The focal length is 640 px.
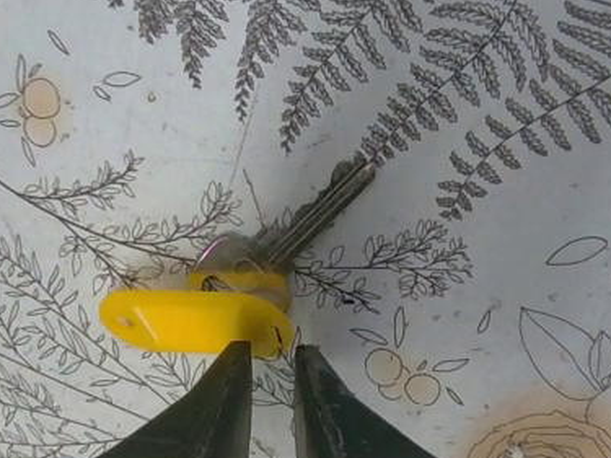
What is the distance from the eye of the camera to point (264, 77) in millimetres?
144

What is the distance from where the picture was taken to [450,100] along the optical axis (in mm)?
138

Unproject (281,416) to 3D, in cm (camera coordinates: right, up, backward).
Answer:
(-0.6, -4.7, -15.7)

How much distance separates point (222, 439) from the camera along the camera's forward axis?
3.54 inches

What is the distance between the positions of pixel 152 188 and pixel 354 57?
56mm

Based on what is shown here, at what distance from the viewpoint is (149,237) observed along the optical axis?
0.508 feet

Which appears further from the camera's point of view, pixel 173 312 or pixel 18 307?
pixel 18 307

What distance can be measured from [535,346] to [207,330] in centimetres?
7.3

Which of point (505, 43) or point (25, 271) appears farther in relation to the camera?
point (25, 271)

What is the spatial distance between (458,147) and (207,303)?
0.064m

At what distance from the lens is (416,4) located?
13.6 cm

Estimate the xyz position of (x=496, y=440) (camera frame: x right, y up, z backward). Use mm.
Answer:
(45, -50, -148)

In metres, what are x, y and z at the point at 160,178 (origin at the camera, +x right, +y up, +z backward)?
(-0.035, 0.012, -0.152)

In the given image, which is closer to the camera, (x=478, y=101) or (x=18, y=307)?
(x=478, y=101)

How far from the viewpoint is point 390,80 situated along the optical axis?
139 mm

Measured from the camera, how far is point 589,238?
0.450 feet

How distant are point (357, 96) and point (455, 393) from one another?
7.1cm

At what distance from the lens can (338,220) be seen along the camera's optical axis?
0.146 meters

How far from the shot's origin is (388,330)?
0.486 feet

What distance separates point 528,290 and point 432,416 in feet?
0.121

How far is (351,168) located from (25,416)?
113mm
